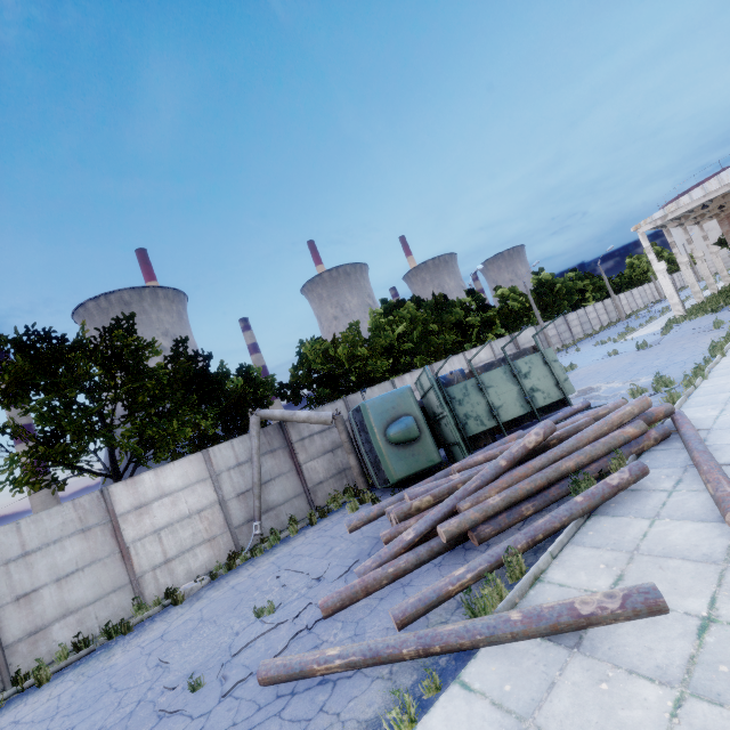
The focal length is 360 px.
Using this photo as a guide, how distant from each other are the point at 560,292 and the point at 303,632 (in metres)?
50.2

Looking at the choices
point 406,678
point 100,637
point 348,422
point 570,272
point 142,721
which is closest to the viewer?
point 406,678

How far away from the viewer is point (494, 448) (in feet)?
31.4

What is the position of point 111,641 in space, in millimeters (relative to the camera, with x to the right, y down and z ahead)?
(-6481, 7063, 9320)

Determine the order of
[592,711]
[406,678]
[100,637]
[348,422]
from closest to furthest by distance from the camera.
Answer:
[592,711] → [406,678] → [100,637] → [348,422]

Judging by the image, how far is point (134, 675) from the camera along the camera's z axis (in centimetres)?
724

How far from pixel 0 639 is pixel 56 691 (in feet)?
8.91

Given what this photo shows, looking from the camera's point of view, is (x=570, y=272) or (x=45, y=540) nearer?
(x=45, y=540)

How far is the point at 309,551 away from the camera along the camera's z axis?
10242 millimetres

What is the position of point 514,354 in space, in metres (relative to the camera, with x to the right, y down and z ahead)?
(6.14, -0.44, 14.93)

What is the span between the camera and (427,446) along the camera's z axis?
461 inches

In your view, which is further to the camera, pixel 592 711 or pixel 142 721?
pixel 142 721

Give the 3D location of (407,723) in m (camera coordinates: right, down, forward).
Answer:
(0.46, 3.87, 3.94)

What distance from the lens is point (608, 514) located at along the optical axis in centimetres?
648

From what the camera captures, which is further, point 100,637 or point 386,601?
point 100,637

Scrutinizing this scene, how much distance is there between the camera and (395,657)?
15.9ft

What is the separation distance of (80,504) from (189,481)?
2.89 metres

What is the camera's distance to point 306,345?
1847cm

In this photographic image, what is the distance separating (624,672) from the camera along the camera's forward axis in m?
3.68

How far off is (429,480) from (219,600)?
6.14 metres

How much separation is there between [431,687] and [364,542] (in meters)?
5.15

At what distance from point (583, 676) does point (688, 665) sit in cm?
95

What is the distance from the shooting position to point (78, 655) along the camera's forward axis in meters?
8.97
